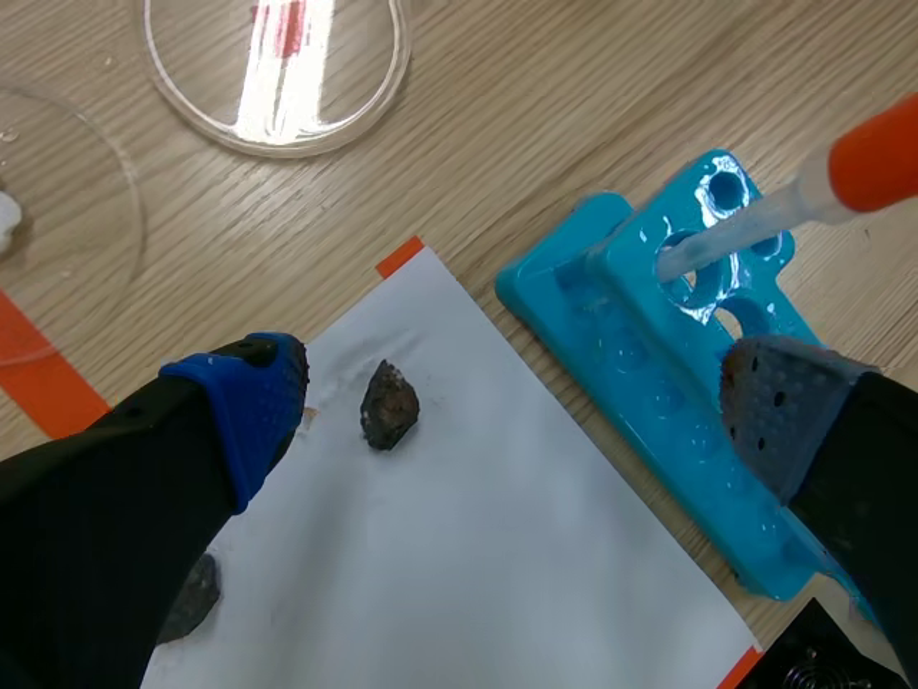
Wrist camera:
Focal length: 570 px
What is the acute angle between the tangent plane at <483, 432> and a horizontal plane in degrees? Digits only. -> 1
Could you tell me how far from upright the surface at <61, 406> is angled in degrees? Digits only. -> 89
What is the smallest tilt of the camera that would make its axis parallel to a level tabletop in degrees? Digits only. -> 79
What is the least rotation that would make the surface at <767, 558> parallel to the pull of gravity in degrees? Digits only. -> 87
